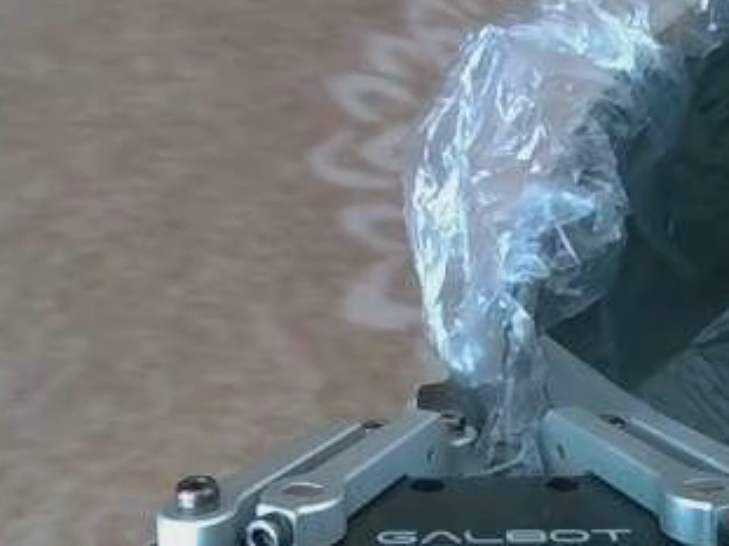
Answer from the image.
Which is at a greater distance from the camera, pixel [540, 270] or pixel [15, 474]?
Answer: Pixel [15, 474].
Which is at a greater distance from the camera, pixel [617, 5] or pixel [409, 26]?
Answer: Pixel [409, 26].
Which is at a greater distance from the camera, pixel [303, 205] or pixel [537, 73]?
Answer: Pixel [303, 205].
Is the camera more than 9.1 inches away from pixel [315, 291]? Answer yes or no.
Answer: Yes.
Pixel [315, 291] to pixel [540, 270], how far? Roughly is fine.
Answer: ~15 inches.
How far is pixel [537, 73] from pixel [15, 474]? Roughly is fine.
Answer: ~15 inches.
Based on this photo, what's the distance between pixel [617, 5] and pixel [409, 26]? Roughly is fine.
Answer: ~18 inches.
